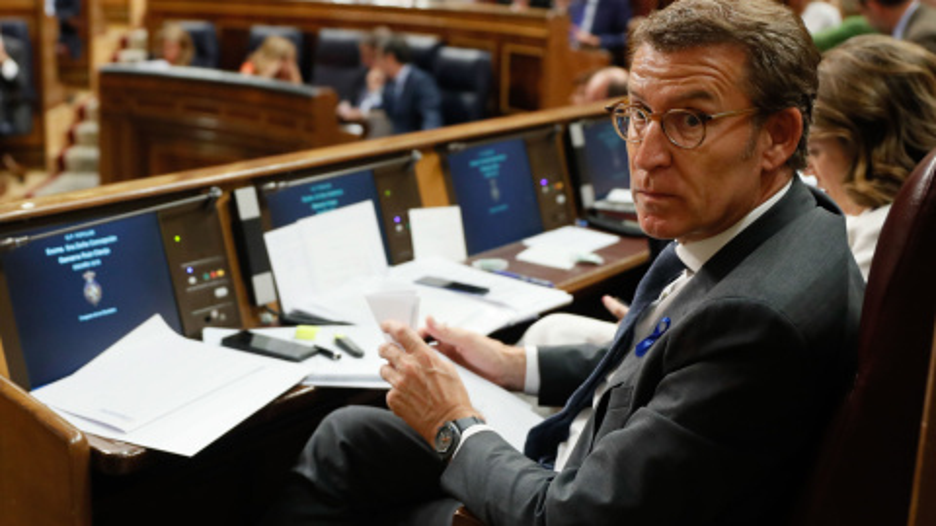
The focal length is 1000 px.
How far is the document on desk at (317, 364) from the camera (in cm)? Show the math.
Edges: (202, 339), (382, 339)
Real size parallel to the image plane ~ 33.4 cm
Apparent size = 382 - 202 = 180 px
Distance from the camera = focal length * real size / apparent size = 1000 * 33.4 / 180 = 185.6 cm
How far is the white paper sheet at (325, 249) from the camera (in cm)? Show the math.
Edges: (271, 271), (382, 240)
Real size parallel to the image plane ~ 26.4 cm
Apparent size = sqrt((382 - 271)**2 + (271 - 240)**2) = 115 px
Distance from the camera = focal length * real size / apparent size = 1000 * 26.4 / 115 = 229.6 cm
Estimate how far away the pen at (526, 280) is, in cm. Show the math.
Edges: (492, 271), (554, 286)
Real size parallel to the image plane ~ 15.5 cm
Apparent size = sqrt((554 - 492)**2 + (286 - 271)**2) = 64 px
Distance from the camera = focal length * real size / apparent size = 1000 * 15.5 / 64 = 242.2 cm
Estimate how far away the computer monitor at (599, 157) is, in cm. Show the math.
Edges: (587, 119), (601, 200)
Real size parallel to the image plane ~ 25.8 cm
Apparent size = sqrt((601 - 587)**2 + (200 - 119)**2) = 82 px
Distance from the camera = focal length * real size / apparent size = 1000 * 25.8 / 82 = 314.6 cm
